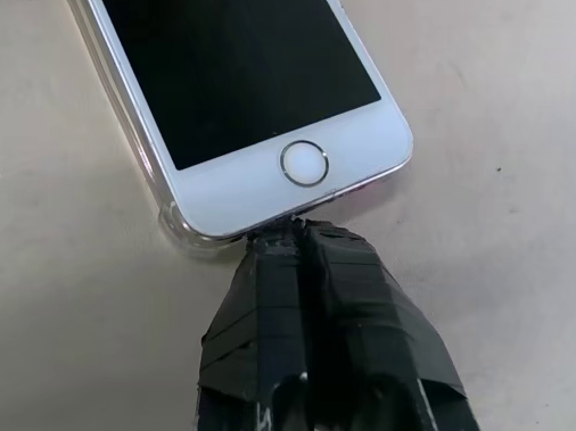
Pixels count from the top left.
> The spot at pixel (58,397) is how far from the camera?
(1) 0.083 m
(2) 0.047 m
(1) 0.083 m
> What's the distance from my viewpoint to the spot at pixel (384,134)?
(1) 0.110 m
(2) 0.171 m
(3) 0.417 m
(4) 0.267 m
(1) 0.110 m
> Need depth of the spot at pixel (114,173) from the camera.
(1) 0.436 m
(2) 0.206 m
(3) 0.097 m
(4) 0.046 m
(3) 0.097 m
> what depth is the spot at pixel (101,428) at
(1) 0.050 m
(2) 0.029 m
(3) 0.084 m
(3) 0.084 m
